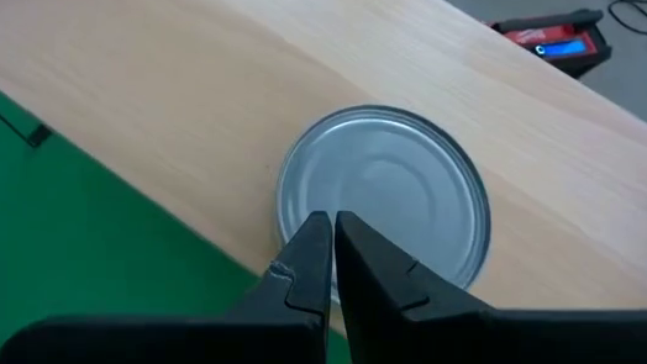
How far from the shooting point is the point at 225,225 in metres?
0.175

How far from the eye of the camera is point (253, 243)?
0.575ft

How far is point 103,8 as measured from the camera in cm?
19.6

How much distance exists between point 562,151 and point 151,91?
218 millimetres

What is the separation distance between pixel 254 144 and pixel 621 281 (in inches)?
7.53

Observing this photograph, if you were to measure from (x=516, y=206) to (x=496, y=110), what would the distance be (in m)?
0.055

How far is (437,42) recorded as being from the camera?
233mm

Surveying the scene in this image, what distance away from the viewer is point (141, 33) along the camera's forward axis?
19.6cm

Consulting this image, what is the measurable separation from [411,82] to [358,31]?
41mm

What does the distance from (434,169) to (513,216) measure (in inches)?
2.66

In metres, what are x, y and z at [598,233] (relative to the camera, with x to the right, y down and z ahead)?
(0.140, 0.026, 0.212)

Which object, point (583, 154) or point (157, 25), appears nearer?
point (157, 25)

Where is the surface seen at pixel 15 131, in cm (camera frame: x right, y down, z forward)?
(-24.8, -4.0, 30.6)

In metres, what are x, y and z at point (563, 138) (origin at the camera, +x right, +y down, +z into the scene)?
(0.133, -0.024, 0.228)

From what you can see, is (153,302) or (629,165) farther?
(153,302)

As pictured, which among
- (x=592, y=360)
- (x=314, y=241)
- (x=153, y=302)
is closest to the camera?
(x=592, y=360)

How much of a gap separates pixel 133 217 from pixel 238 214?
0.171 meters

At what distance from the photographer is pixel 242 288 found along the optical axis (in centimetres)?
30.8

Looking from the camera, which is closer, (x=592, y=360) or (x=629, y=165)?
(x=592, y=360)

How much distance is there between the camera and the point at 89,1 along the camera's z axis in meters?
0.196

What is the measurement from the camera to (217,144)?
0.610 ft

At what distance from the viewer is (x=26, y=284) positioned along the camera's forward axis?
10.90 inches

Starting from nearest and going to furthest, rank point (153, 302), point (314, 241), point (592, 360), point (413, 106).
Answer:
point (592, 360) < point (314, 241) < point (413, 106) < point (153, 302)
